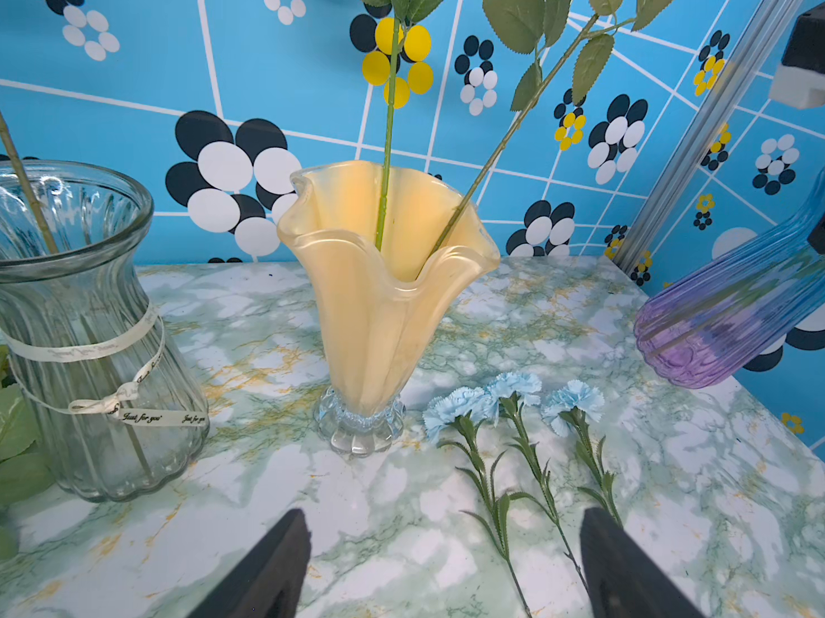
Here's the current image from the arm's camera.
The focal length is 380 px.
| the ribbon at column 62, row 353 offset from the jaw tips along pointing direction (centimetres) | 11.4 |
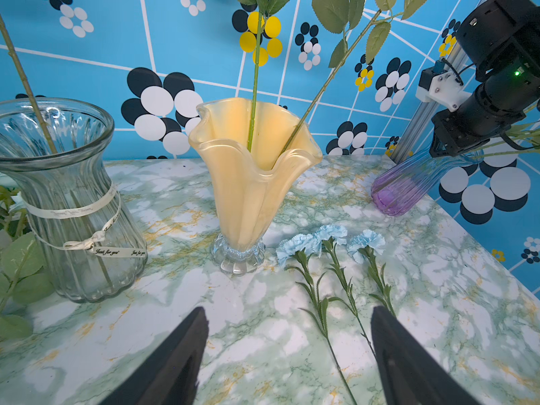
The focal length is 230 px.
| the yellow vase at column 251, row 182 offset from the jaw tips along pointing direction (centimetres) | 14.3 |
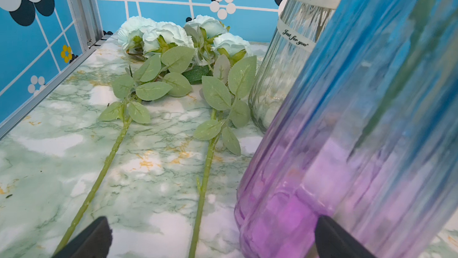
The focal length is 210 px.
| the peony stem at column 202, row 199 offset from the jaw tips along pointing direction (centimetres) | 7.2 |
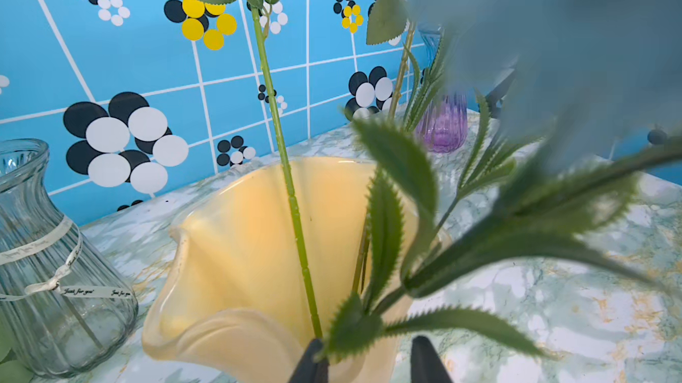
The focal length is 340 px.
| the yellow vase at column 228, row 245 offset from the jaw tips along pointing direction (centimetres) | 10.1 |
